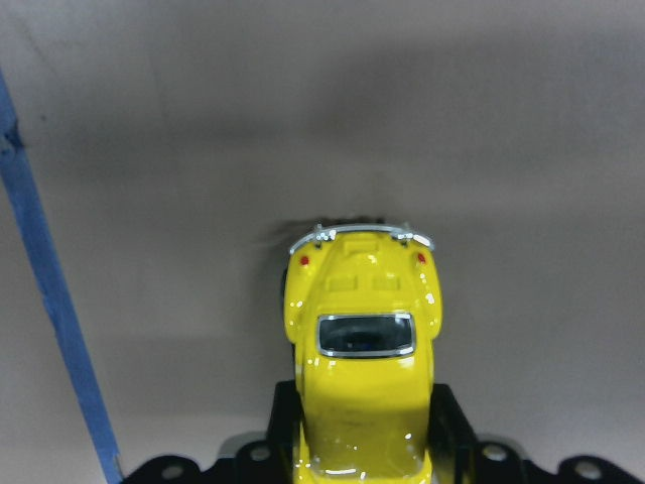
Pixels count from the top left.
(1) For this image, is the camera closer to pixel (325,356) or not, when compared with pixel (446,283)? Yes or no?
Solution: yes
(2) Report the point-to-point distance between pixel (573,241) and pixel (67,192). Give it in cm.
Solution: Roughly 16.1 cm.
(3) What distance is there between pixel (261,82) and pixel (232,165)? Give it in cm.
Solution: Approximately 2.6 cm.
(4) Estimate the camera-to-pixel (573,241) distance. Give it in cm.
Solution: Looks like 14.8 cm.
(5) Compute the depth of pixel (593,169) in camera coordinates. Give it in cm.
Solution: It's roughly 13.8 cm from the lens.
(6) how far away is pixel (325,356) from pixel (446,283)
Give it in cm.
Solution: About 5.2 cm, straight-line.
